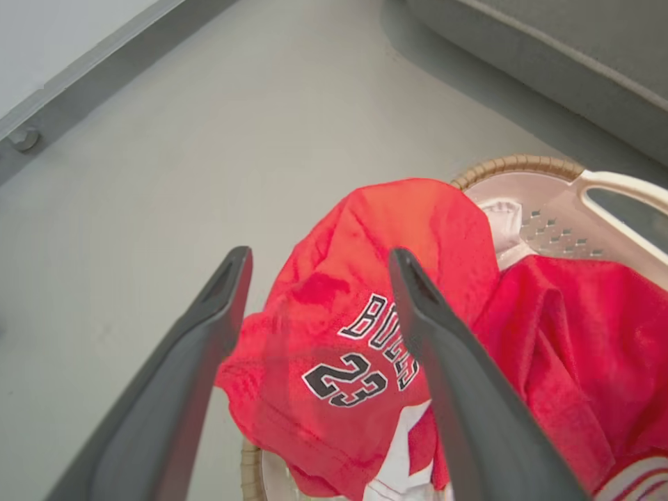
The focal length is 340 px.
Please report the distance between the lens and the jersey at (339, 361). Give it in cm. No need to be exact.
16 cm.
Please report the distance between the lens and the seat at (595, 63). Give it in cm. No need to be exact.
29 cm.
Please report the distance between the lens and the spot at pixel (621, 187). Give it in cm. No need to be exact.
20 cm.
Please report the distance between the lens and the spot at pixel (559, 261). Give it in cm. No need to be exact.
23 cm.
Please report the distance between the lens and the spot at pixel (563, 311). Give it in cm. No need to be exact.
21 cm.
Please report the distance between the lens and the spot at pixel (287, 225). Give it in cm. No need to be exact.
37 cm.
